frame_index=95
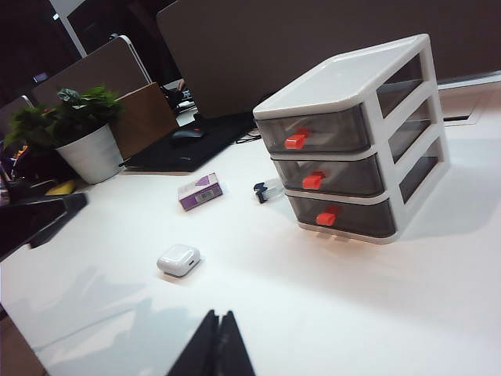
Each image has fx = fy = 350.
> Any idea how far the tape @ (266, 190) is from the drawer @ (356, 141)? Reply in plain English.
Just about 262 millimetres.
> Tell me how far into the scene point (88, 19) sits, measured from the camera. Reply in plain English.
Maybe 1353 millimetres.
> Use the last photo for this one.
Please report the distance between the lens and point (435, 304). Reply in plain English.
Point (435, 304) sits about 289 millimetres away.
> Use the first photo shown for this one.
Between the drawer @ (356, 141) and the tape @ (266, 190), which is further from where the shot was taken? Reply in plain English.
The tape is further.
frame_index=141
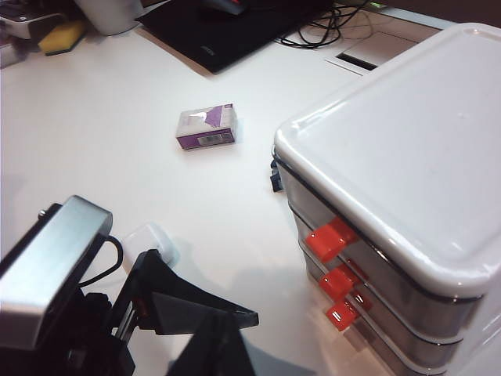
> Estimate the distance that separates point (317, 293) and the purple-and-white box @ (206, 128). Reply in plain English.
roughly 256 millimetres
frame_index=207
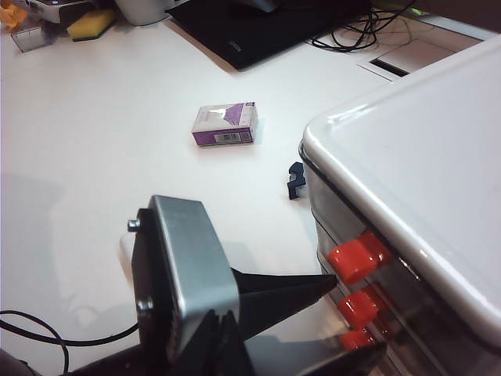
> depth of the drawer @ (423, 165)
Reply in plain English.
Depth: 153 millimetres.
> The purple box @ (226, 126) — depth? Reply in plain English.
The depth is 436 millimetres.
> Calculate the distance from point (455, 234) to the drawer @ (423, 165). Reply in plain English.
Roughly 37 millimetres in a straight line.
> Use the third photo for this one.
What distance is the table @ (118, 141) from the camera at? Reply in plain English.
Its depth is about 510 millimetres.
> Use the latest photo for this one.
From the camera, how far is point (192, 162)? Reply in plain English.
Around 444 millimetres.
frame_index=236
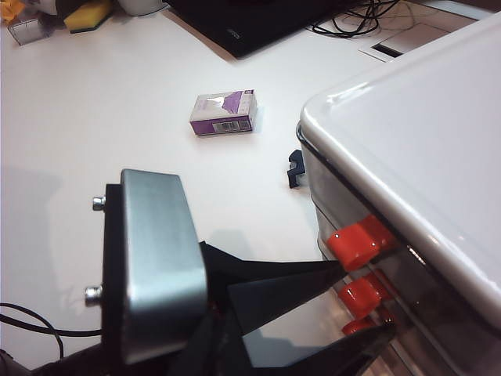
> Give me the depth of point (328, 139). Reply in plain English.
Somewhere near 157 millimetres.
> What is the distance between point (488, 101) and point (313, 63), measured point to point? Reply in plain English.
My estimate is 394 millimetres.
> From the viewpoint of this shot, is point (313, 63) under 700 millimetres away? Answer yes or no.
yes
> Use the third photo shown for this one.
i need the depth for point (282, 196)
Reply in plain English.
I'd estimate 375 millimetres.
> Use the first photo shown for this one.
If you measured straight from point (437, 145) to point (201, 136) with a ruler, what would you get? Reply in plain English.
Around 633 millimetres, point to point.
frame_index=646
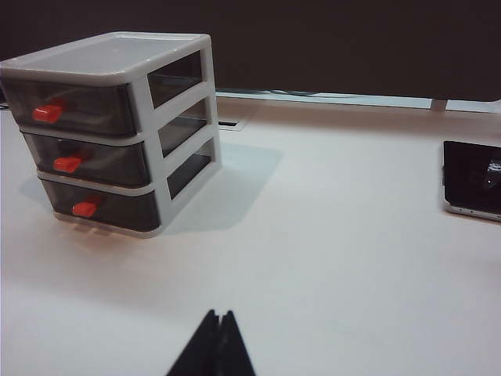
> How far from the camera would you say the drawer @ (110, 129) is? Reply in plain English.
I'd say 294 millimetres.
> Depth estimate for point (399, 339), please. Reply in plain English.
It's roughly 255 millimetres from the lens.
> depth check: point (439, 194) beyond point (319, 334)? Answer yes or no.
yes
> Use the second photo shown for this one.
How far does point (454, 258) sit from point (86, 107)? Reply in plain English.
Close to 647 millimetres.
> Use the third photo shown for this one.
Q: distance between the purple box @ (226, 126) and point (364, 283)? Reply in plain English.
Close to 290 millimetres.
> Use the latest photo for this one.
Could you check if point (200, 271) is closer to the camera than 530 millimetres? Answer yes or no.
yes
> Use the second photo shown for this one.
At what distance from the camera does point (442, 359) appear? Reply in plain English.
Close to 191 millimetres.
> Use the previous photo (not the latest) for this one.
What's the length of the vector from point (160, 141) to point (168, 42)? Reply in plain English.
It comes to 311 millimetres.
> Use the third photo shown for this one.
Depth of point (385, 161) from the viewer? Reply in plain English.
Close to 158 millimetres.
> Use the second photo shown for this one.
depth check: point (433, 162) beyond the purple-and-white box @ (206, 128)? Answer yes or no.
no
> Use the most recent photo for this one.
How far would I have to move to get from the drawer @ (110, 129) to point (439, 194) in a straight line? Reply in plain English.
It's about 350 millimetres.
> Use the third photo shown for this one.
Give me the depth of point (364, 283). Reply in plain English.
Depth: 191 millimetres.
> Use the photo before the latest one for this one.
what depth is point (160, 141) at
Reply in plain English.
Roughly 466 millimetres from the viewpoint.
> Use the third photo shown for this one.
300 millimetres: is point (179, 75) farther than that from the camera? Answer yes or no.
yes
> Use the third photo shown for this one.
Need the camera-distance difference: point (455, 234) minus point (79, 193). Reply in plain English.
Approximately -317 millimetres.
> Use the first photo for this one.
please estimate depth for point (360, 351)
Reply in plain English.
Close to 279 millimetres.
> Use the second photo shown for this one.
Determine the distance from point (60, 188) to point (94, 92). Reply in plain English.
Straight line: 254 millimetres.
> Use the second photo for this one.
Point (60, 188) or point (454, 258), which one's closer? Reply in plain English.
Point (454, 258) is in front.
